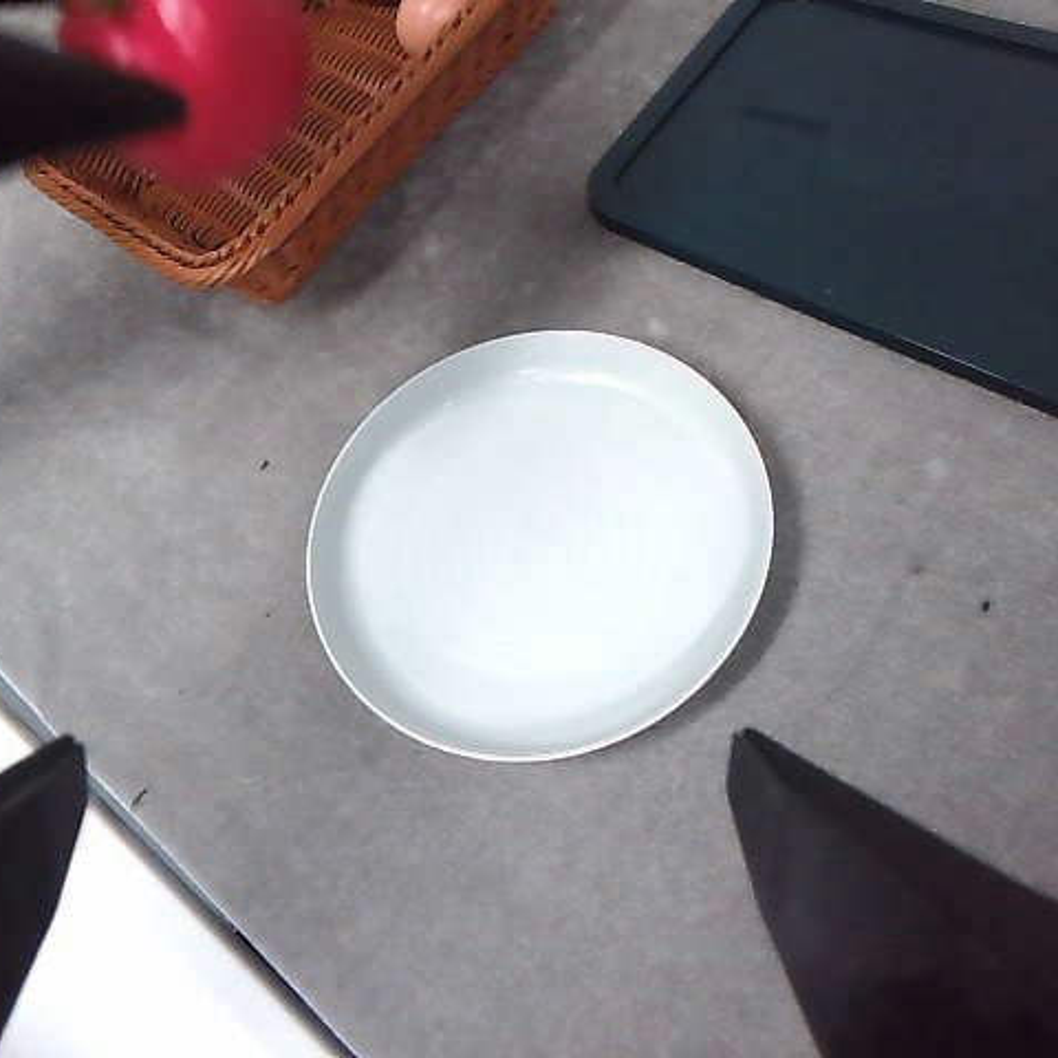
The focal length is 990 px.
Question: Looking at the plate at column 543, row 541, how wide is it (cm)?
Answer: 18.5

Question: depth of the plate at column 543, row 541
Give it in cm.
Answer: 40.3

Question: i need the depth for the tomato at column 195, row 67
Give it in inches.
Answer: 11.5

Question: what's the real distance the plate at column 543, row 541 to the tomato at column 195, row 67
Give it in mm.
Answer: 214

